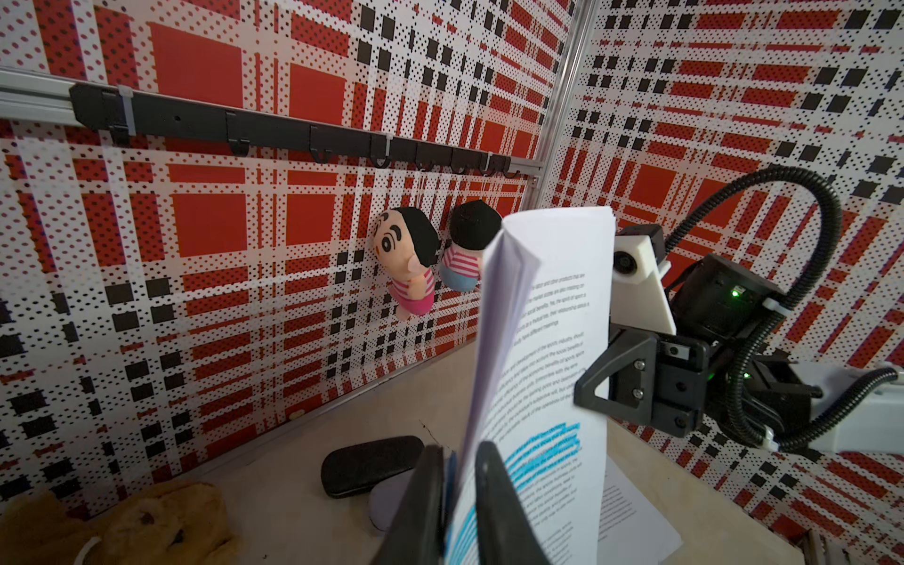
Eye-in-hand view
fingertip closer (the blue-highlighted document or the brown plush toy located at (165, 526)): the blue-highlighted document
